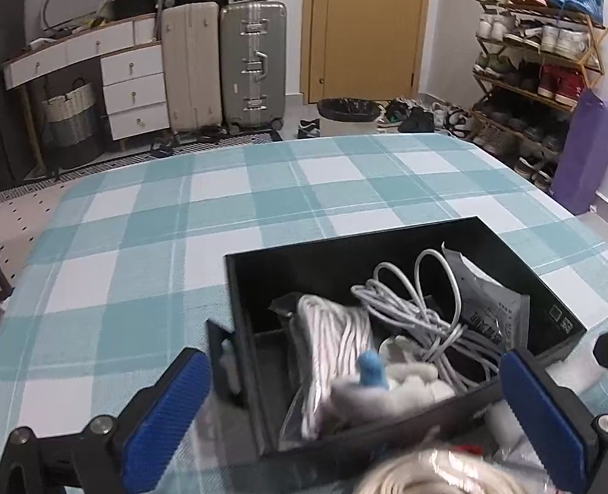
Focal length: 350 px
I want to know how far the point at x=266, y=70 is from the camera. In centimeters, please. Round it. About 164 cm from the camera.
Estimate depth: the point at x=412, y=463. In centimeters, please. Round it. Depth: 12 cm.
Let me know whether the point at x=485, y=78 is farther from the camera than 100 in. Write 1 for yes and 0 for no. 0
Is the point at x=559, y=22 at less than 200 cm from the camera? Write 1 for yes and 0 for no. 1
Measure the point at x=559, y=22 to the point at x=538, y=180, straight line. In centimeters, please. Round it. Looks like 75 cm.
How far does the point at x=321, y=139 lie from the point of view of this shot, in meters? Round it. I'd estimate 0.54 m.
